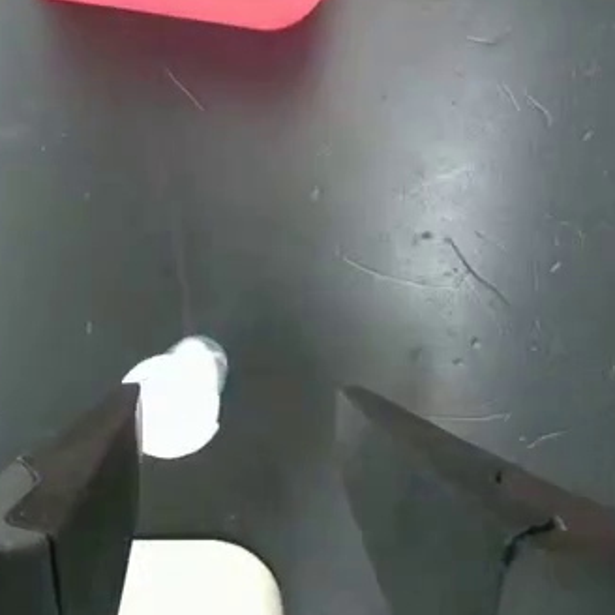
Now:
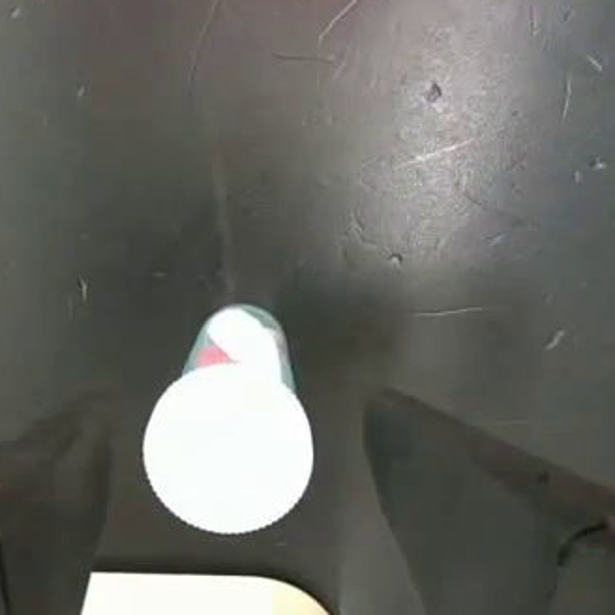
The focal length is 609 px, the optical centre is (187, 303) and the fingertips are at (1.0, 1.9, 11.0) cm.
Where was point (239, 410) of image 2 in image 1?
[182, 410]
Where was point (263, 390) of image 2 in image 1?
[199, 396]
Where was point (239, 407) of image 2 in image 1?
[182, 408]
